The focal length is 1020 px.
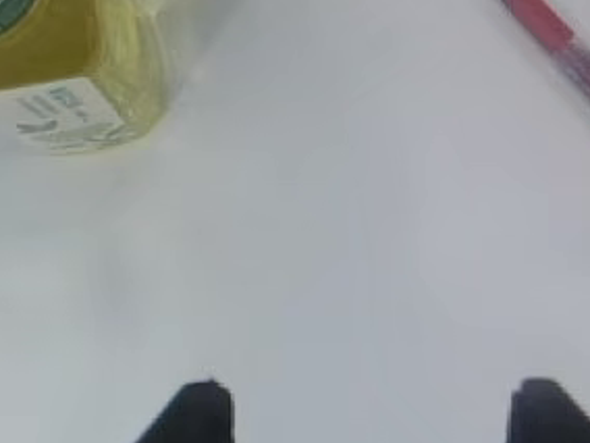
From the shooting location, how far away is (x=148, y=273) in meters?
0.42

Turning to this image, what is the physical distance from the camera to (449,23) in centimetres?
42.7

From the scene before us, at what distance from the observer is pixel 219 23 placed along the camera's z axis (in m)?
0.43

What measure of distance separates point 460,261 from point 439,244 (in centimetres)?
1.1

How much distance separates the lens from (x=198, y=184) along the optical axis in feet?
1.40

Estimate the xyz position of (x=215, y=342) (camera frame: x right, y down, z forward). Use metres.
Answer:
(-0.032, 0.049, 0.421)

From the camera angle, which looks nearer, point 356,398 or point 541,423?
point 541,423

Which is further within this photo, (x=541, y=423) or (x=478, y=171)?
(x=478, y=171)

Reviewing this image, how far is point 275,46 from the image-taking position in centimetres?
42.8

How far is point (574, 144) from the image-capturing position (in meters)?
0.42

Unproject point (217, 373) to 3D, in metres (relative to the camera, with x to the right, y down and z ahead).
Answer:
(-0.031, 0.062, 0.421)

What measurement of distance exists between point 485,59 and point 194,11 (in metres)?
0.12

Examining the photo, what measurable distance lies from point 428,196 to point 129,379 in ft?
0.47

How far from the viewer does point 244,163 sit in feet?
1.40

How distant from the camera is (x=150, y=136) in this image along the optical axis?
0.43 meters

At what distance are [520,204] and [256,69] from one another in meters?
0.12

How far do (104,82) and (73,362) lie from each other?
14.5 centimetres

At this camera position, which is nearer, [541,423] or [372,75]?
[541,423]

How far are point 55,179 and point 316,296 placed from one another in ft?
0.39

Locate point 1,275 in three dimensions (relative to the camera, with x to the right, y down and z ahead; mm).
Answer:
(-119, 22, 425)

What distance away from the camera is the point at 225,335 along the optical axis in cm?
42.1
